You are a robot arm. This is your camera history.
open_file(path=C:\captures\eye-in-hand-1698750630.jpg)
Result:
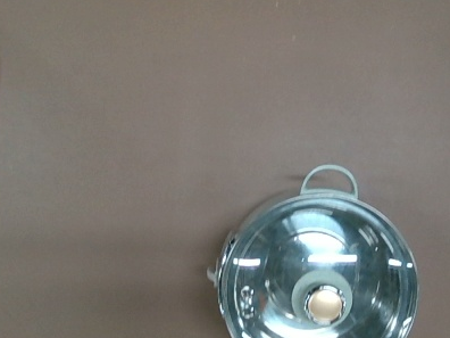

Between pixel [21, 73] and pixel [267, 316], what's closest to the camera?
pixel [267, 316]
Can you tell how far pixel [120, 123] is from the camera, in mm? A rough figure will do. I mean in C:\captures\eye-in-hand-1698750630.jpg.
680
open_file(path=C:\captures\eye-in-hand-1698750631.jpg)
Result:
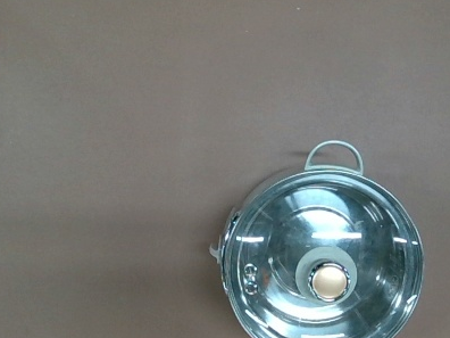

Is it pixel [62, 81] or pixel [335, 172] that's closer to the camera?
pixel [335, 172]
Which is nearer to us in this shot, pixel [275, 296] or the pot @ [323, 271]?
pot @ [323, 271]
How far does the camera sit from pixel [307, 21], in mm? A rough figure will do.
638
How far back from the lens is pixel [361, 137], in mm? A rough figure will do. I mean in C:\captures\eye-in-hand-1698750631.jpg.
630
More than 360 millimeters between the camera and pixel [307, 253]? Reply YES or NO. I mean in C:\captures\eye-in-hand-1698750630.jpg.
YES.
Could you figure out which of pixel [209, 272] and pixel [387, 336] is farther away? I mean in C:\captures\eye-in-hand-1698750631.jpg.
pixel [209, 272]
